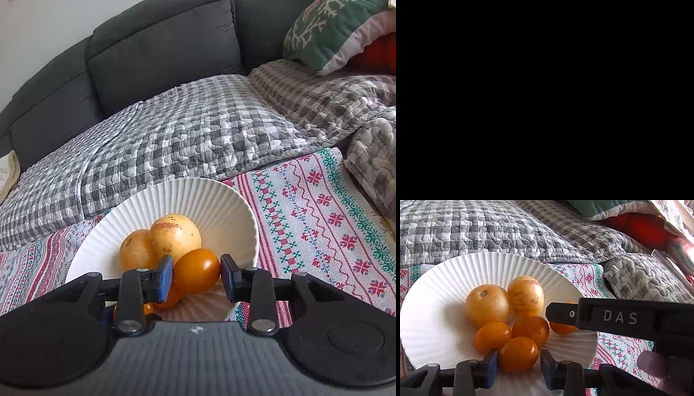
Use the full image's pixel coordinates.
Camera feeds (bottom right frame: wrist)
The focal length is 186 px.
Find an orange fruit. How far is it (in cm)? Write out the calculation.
Position in the image: (518, 354)
Endpoints: (519, 337), (519, 373)
Apparent size = 373 - 337 = 36 px
Real size: about 3.1 cm
Depth = focal length * real size / apparent size = 186 * 3.1 / 36 = 16.0 cm
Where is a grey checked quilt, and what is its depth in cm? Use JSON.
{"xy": [438, 222], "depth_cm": 27.7}
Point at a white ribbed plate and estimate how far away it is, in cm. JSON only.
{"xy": [430, 320], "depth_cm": 18.0}
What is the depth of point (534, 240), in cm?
31.5
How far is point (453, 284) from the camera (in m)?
0.22
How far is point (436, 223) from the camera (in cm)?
27.3
